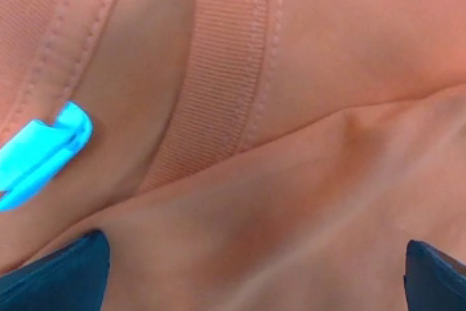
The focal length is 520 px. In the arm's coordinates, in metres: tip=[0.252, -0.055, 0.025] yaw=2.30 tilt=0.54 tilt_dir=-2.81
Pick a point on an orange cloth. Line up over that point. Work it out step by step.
Orange cloth: at (307, 56)
Spot straight below the gripper: (244, 225)
Error right in the picture ≈ 0.019 m
Error up in the picture ≈ 0.053 m
Picture right, in the arm's axes = (cos(yaw), sin(yaw)) = (cos(2.30), sin(2.30)) = (-0.666, 0.746)
Picture up, in the arm's axes = (-sin(yaw), cos(yaw)) = (-0.746, -0.666)
Move = error right × picture right + error up × picture up = 0.019 × (-0.666, 0.746) + 0.053 × (-0.746, -0.666) = (-0.052, -0.021) m
New position = tip + move = (0.252, -0.055) + (-0.052, -0.021) = (0.200, -0.076) m
Distance to move = √((-0.052)² + (-0.021)²) = 0.056 m
Lined up already (within 0.02 m)? 0.056 ≥ 0.02, so no
